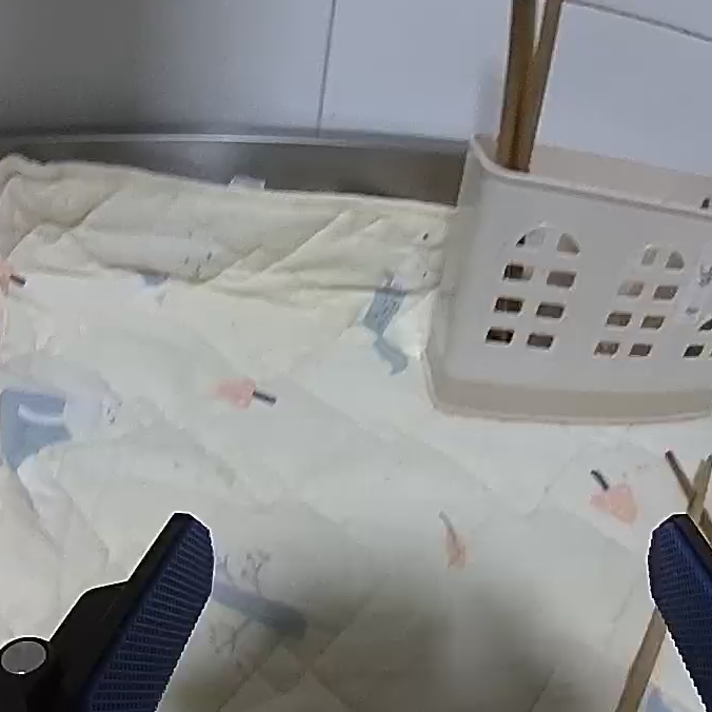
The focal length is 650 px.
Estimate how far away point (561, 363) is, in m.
0.351
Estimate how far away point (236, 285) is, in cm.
38.6
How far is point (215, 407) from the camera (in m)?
0.329
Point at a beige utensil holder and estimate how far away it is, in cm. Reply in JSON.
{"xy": [596, 294], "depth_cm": 32.6}
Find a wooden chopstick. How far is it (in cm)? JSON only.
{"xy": [520, 37], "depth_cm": 23.2}
